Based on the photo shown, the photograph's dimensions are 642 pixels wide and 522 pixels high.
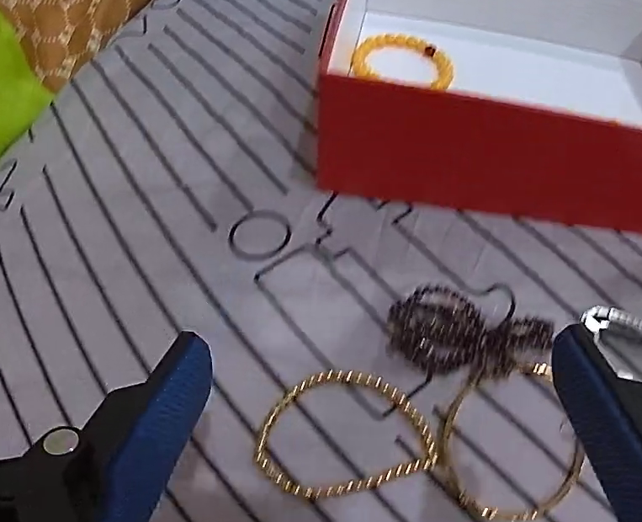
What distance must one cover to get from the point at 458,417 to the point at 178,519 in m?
0.104

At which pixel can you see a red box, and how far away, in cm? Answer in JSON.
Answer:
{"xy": [546, 159], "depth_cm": 19.3}

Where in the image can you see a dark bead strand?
(462, 323)

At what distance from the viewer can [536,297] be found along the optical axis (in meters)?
0.204

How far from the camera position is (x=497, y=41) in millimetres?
318

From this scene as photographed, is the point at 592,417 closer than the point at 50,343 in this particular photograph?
Yes

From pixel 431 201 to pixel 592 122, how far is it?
0.081 m

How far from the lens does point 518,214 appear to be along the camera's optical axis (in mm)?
225

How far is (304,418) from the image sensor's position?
0.177 m

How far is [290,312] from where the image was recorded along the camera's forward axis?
0.200 metres

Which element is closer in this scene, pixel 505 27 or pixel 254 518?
pixel 254 518

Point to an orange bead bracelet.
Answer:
(403,60)

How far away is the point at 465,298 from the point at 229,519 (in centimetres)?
12.4

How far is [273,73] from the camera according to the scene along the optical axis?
0.286m

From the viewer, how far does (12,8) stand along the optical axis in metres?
0.290

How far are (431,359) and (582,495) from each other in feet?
0.257

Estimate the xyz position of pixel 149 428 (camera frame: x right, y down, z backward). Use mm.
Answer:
(-32, 31, -88)

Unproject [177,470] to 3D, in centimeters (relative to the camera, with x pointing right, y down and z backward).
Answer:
(-5.1, 7.3, -16.5)

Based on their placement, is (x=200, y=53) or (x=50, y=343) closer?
(x=50, y=343)

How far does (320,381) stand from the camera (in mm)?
185
